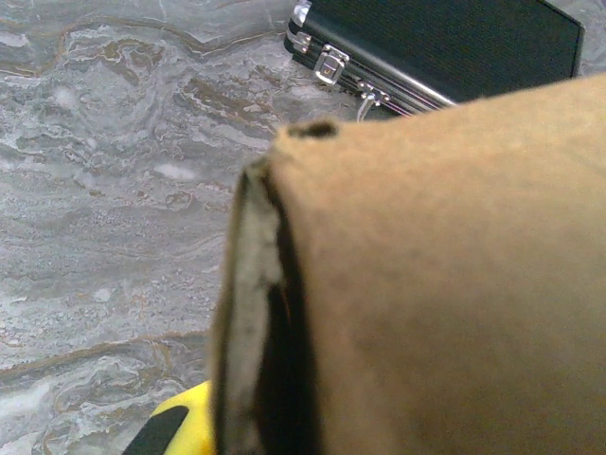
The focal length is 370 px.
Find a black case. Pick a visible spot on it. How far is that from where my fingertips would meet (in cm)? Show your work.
Where the fingertips would meet: at (312, 368), depth ≈ 9.3 cm
Black case: at (413, 56), depth ≈ 33.9 cm
Ahead = object depth − fingertip depth = 33.9 − 9.3 = 24.6 cm
Right of the fingertips ≈ 9.6 cm
Down from the fingertips ≈ -19.2 cm
Total distance = √(ahead² + right² + down²) = √(24.6² + 9.6² + (-19.2)²) = 32.6 cm
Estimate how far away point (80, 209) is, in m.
0.29
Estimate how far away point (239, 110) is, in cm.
35.1
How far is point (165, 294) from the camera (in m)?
0.29
